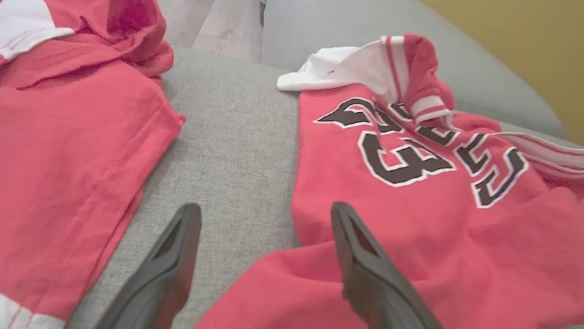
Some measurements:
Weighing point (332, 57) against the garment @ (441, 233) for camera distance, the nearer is the garment @ (441, 233).
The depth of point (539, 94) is 80.9 centimeters.
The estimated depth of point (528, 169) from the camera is 22.0 centimeters.
